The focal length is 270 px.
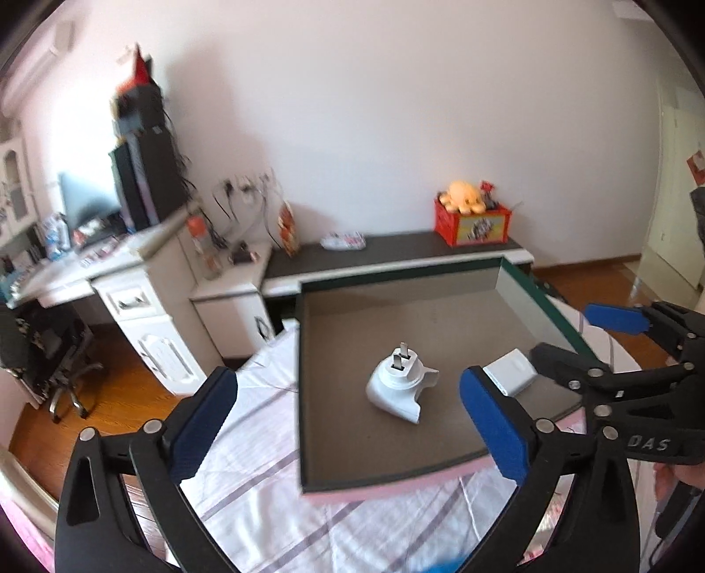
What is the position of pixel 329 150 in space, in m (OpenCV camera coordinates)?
(-0.071, -0.592, 1.049)

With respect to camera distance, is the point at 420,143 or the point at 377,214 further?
the point at 377,214

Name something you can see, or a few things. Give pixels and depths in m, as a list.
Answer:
- round white plug adapter [399,388]: 0.200 m
- striped bedsheet [265,476]: 0.182 m

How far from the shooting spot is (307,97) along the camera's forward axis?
35.66 inches

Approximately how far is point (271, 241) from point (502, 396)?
4.144 feet

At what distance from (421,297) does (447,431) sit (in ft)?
0.60

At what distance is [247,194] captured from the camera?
1.10m

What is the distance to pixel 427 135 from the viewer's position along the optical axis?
103.5cm

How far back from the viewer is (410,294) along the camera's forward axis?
1.116 feet

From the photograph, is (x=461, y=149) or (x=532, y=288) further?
(x=461, y=149)

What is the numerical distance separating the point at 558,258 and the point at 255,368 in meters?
2.04

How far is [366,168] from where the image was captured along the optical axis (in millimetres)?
1106

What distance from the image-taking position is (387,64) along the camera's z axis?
0.84 meters

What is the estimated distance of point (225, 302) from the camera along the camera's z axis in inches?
37.87

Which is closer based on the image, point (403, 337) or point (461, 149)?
point (403, 337)

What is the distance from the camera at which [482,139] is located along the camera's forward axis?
1049mm

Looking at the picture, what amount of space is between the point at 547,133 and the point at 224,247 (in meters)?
1.84

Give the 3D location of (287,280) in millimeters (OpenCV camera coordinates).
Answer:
(-224, -38, 1024)
